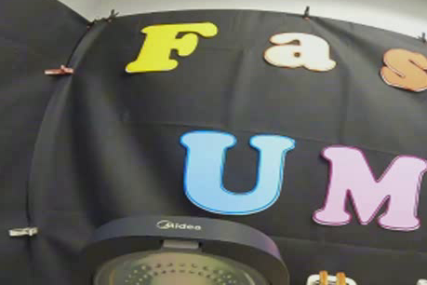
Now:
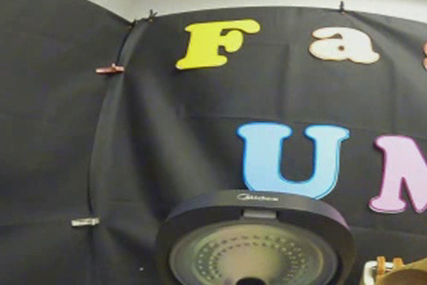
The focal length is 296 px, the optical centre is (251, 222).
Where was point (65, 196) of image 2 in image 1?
[4, 205]
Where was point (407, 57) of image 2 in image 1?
[365, 65]
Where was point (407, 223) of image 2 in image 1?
[352, 235]
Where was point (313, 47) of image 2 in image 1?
[269, 52]
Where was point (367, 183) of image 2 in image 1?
[312, 194]
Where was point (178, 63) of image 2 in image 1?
[127, 66]
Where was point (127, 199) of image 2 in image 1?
[67, 208]
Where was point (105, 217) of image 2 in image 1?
[44, 227]
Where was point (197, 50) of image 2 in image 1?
[149, 53]
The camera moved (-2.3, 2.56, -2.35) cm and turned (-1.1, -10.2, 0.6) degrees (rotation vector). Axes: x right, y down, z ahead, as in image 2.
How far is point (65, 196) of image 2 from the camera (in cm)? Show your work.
In image 1: (4, 205)
Lens distortion: too large to triangulate
Depth ≈ 86.2 cm
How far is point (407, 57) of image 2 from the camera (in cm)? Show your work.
In image 1: (365, 65)
Lens distortion: too large to triangulate
Depth ≈ 74.9 cm
